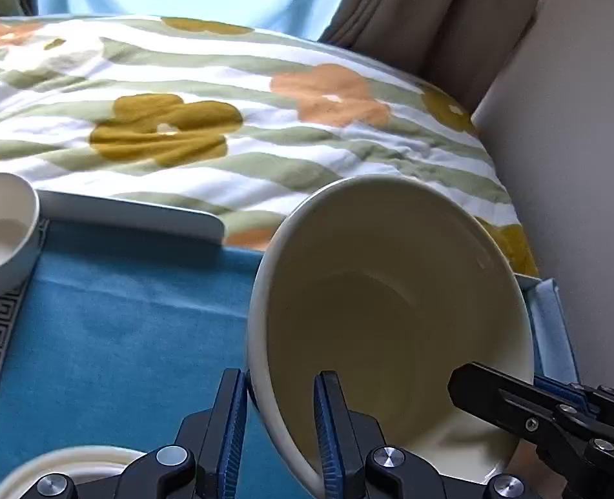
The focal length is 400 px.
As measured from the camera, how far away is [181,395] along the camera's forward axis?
25.6 centimetres

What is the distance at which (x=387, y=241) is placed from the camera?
5.17 inches

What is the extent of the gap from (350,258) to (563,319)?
334 millimetres

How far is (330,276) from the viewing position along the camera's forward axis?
133 millimetres

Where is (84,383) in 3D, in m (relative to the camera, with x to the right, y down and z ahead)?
(-0.158, 0.094, 0.238)

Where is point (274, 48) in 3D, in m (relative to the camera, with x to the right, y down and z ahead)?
(-0.078, -0.525, 0.932)

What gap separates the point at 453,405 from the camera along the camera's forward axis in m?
0.129

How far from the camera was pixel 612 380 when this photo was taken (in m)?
0.571

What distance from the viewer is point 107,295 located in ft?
0.929

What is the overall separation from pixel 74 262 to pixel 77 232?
0.031 metres

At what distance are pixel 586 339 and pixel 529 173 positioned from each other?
0.464m

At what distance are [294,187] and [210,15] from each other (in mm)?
810

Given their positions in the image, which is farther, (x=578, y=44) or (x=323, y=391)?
(x=578, y=44)

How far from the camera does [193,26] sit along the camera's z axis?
903 millimetres

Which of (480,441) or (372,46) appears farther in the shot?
(372,46)

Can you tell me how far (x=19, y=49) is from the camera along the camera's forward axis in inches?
27.32

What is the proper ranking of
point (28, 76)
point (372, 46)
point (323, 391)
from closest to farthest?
1. point (323, 391)
2. point (28, 76)
3. point (372, 46)

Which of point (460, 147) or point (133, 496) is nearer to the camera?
point (133, 496)

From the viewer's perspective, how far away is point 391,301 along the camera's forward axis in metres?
0.141

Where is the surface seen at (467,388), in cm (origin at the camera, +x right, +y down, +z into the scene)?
(5.5, 4.5, 11.9)

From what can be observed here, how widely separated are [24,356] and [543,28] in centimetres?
128.8

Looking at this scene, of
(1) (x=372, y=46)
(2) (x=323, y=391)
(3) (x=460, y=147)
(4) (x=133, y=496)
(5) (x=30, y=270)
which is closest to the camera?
(4) (x=133, y=496)

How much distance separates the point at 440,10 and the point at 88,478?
128.0 centimetres
